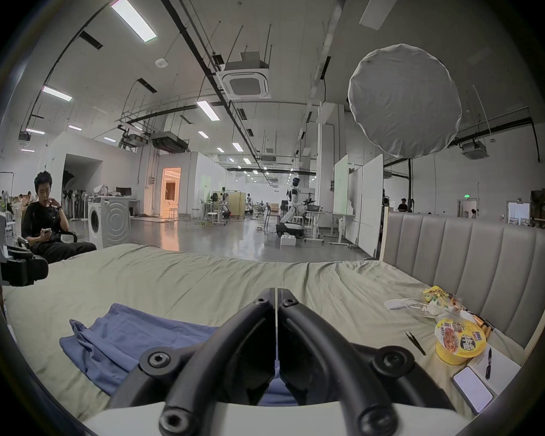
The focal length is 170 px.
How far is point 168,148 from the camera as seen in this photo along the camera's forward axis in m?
6.095

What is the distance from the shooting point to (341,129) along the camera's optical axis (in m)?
5.717

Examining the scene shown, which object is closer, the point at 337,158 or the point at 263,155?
the point at 337,158

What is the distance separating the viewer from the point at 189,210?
6.761 m

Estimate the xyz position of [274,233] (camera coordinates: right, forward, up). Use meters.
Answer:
(0.047, 4.921, -0.439)

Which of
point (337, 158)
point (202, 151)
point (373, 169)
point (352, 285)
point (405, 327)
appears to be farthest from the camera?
point (202, 151)

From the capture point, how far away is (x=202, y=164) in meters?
7.050

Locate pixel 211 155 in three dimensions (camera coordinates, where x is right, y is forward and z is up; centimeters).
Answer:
(-307.7, 776.1, 314.5)

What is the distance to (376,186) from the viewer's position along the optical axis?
8.215 feet

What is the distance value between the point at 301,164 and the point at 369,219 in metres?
5.407

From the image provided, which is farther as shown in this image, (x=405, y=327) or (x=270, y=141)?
(x=270, y=141)

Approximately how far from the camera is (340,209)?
392.2 cm

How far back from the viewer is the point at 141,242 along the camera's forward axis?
2.793 metres

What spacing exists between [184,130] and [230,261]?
7.861 m

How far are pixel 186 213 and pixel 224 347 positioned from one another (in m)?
7.658

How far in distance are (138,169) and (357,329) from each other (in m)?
8.825

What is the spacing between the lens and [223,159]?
26.260 feet

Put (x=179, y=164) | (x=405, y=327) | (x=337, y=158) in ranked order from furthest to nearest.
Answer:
(x=179, y=164), (x=337, y=158), (x=405, y=327)

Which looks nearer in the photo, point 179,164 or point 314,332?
point 314,332

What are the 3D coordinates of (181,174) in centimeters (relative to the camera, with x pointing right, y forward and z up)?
(-405.1, 671.3, 192.5)

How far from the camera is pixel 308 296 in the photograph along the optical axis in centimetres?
60.1

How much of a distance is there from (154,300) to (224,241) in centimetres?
333.2

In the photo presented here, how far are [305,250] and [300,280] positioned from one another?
101.06 inches
